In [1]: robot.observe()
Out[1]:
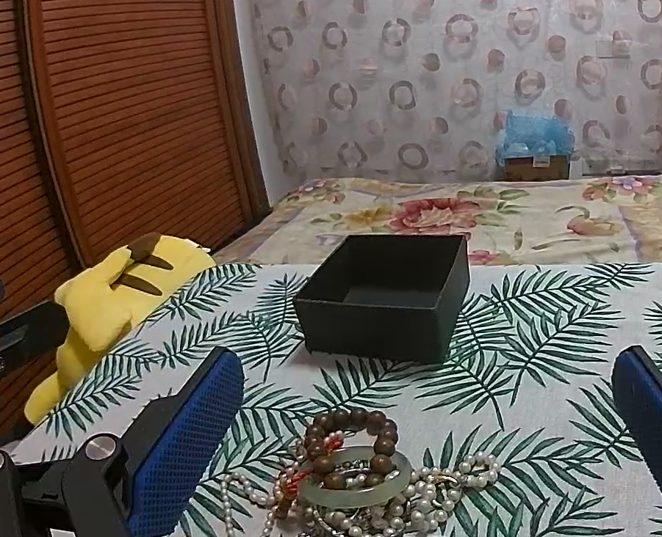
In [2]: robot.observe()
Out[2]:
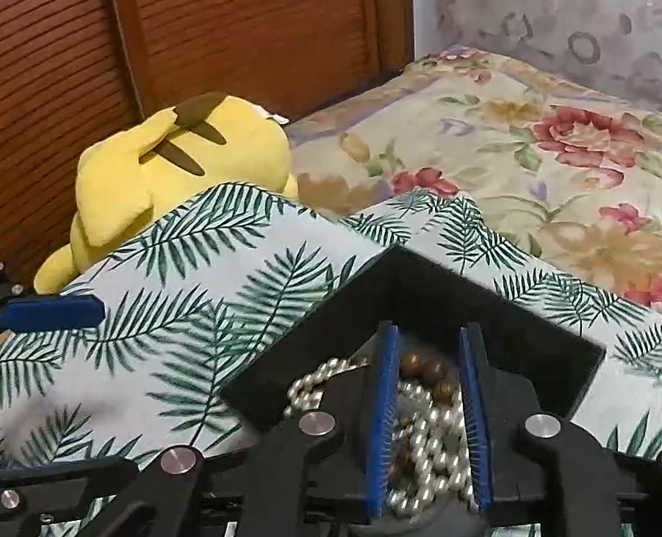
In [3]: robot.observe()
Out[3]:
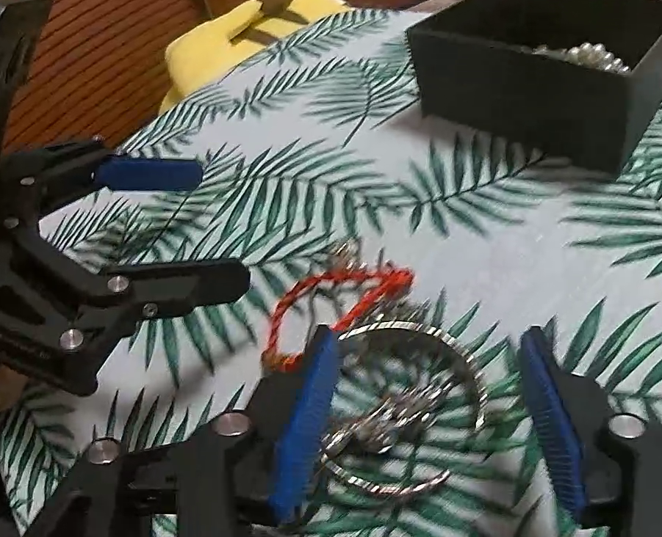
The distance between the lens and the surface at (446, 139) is 0.236 m.
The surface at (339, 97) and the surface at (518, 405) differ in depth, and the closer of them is the surface at (518, 405).
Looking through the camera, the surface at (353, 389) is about 0.159 m away.
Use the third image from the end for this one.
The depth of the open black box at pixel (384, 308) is 0.348 m.
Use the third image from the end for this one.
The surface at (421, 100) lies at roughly 2.094 m from the camera.
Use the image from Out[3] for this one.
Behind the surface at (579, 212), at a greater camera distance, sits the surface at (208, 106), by 0.191 m.
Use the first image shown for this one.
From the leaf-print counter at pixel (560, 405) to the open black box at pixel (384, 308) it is 0.151 m.
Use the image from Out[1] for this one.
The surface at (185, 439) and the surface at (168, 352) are 0.396 m apart.
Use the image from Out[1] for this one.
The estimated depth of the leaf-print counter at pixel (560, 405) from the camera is 0.280 m.
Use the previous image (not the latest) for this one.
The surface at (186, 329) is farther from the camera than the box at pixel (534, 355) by 0.106 m.
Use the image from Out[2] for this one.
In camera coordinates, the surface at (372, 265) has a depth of 0.239 m.
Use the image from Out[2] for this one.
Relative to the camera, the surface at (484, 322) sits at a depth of 0.218 m.
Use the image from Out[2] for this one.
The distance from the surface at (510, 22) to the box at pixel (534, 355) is 2.026 m.
